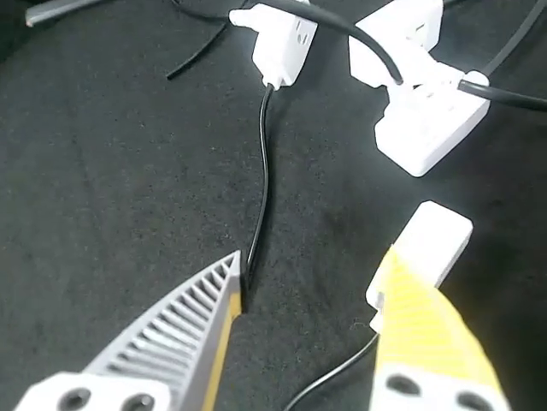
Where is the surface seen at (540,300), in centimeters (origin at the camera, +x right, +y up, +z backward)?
(11.2, -4.1, -15.7)

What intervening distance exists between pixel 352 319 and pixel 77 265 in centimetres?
17.0

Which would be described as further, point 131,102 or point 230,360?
point 131,102

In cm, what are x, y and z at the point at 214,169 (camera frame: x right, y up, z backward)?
(-3.0, 1.9, -23.4)

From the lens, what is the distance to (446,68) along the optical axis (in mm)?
179

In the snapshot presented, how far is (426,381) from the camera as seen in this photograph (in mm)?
75

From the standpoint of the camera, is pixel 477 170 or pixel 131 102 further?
pixel 131 102

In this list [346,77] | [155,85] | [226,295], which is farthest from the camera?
[155,85]

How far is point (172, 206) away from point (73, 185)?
8.4 centimetres

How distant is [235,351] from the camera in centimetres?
19.1

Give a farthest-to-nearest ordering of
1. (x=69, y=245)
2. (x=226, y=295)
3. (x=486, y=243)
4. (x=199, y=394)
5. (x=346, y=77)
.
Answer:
1. (x=69, y=245)
2. (x=346, y=77)
3. (x=486, y=243)
4. (x=226, y=295)
5. (x=199, y=394)

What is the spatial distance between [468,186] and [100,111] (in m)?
0.247

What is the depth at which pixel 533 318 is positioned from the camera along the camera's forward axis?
15.6 cm

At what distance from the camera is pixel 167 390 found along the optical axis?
0.237 ft

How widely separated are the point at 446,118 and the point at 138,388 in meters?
0.166

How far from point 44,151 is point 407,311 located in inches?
11.33

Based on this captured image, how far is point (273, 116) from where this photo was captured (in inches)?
9.20

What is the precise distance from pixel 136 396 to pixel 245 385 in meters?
0.125

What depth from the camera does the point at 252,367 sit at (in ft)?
0.608

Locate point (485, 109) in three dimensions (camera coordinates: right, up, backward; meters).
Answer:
(0.103, 0.043, -0.183)

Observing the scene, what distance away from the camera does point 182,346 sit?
87 millimetres

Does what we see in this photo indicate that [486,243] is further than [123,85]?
No

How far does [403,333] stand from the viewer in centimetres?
9.0
